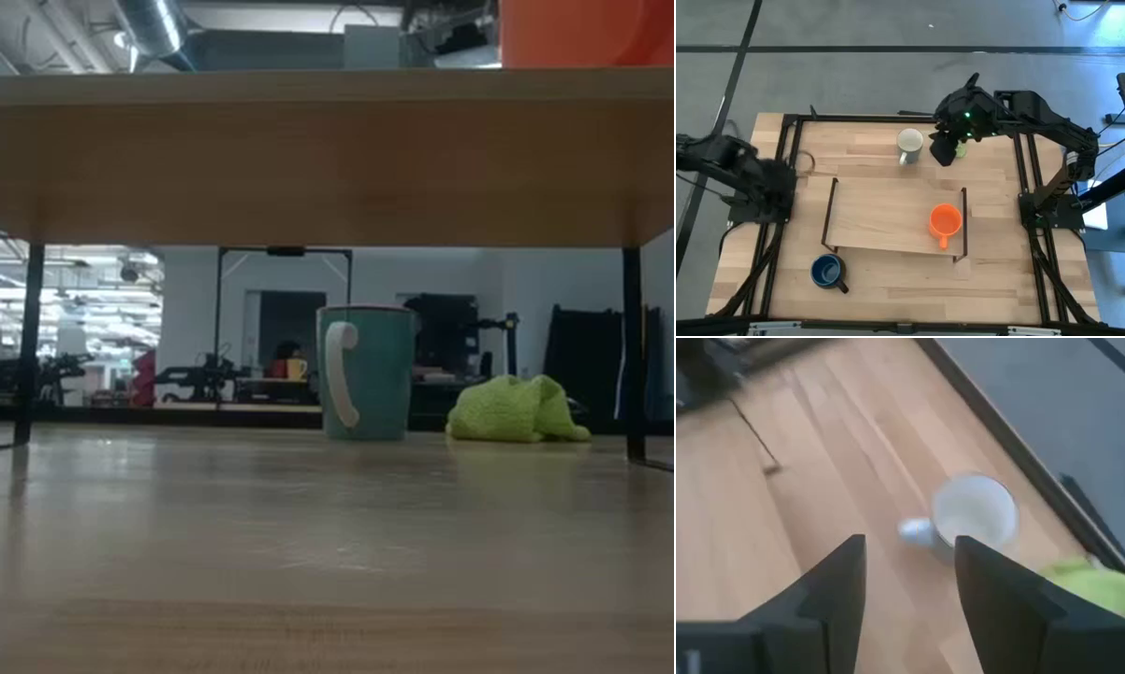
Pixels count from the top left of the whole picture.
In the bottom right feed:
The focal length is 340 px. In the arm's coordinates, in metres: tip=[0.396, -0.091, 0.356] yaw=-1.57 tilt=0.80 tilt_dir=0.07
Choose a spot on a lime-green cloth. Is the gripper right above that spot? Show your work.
Lime-green cloth: at (1102, 586)
Spot straight below the gripper: (914, 631)
Gap right in the picture ≈ 0.231 m
Gap up in the picture ≈ 0.046 m
Picture right, in the arm's axes = (cos(yaw), sin(yaw)) = (cos(-1.57), sin(-1.57)) = (0.001, -1.000)
Picture up, in the arm's axes = (-sin(yaw), cos(yaw)) = (1.000, 0.001)
Move = gap right × picture right + gap up × picture up = 0.231 × (0.001, -1.000) + 0.046 × (1.000, 0.001) = (0.046, -0.231) m
New position = tip + move = (0.396, -0.091) + (0.046, -0.231) = (0.442, -0.322) m
Distance to move = √(0.046² + (-0.231)²) = 0.236 m
Lined up (within 0.02 m)? 0.236 ≥ 0.02, so no
